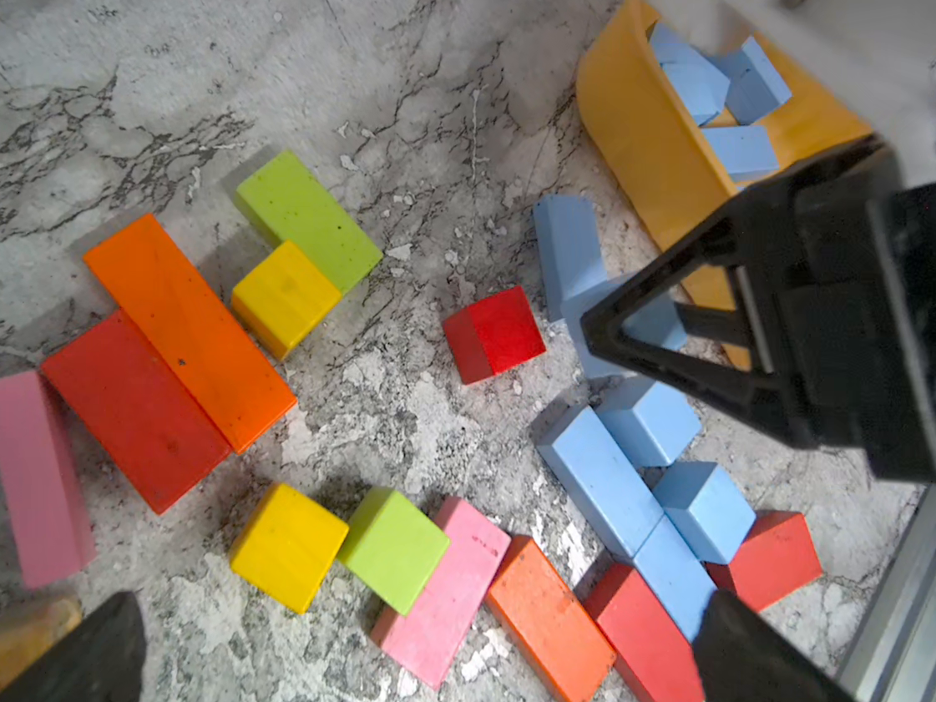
(1) 20 mm wide hole, the yellow cube at [285, 297] pass or not
Solution: no
(2) What's the distance between the yellow cube at [285, 297] and the green bar at [308, 218]? Use mm. A rough figure will do.
Solution: 39 mm
(3) How far is the green bar at [308, 218] from where the picture was taken? Use mm. A rough figure will do.
Solution: 228 mm
